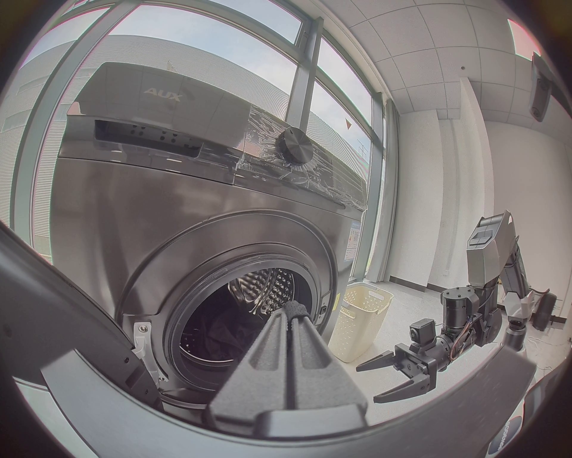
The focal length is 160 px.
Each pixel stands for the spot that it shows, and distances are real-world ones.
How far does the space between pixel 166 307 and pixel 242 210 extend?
0.158 m

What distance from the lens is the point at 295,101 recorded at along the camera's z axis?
898 mm

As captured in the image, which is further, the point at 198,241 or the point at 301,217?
the point at 301,217

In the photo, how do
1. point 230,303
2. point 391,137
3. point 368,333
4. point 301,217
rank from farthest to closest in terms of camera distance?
point 391,137
point 368,333
point 230,303
point 301,217

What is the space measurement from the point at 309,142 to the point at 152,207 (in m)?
0.229

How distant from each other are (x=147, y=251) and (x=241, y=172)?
13.7 centimetres

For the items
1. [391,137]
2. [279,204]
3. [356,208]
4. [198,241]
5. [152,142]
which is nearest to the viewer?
[152,142]

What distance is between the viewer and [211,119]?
0.136m

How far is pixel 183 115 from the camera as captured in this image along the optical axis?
0.117 metres

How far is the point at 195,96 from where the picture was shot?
0.401 ft

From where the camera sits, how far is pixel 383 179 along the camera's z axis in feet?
6.447

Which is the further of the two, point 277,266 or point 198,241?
point 277,266

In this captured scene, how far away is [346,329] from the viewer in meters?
0.584

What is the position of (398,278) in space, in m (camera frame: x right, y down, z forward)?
(1.685, 0.757, 1.948)

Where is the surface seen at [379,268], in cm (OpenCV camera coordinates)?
(133.0, 56.6, 197.0)

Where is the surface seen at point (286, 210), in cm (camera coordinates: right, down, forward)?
(0.1, -2.6, 23.3)

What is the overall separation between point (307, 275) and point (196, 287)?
201 mm

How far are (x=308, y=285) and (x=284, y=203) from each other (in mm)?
183

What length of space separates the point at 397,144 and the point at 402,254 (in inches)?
67.76

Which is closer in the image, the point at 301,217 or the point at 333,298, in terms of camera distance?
the point at 301,217

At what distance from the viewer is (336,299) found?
1.302 ft

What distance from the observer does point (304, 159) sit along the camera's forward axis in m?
0.214

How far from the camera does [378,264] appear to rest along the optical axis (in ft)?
6.481
